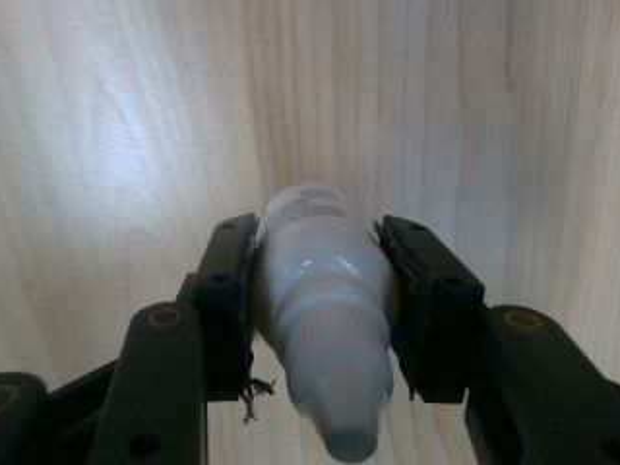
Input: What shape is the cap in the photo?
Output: The cap is round and tapers toward a narrow, blunt tip.
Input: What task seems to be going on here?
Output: A gripper seems to be picking up or holding a small white bottle.
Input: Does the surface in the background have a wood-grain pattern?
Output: Yes, the surface has a light wood-grain pattern.
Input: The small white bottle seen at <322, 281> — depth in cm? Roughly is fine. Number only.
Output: 8
